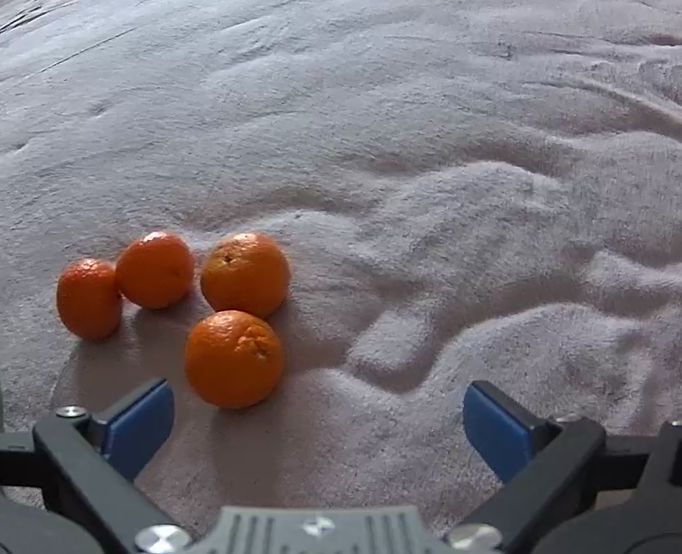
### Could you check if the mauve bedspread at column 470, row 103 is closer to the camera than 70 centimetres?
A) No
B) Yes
B) Yes

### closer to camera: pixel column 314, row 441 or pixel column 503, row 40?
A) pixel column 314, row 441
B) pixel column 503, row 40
A) pixel column 314, row 441

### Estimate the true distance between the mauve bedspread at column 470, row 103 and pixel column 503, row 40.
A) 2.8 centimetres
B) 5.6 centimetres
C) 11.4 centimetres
C) 11.4 centimetres

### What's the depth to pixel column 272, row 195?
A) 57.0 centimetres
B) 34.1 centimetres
B) 34.1 centimetres

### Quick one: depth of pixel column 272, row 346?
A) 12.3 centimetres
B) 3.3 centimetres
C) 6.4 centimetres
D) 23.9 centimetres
D) 23.9 centimetres

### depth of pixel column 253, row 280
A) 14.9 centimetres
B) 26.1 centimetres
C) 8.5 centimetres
B) 26.1 centimetres

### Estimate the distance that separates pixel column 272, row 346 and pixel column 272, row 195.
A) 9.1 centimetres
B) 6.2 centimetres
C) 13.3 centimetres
C) 13.3 centimetres

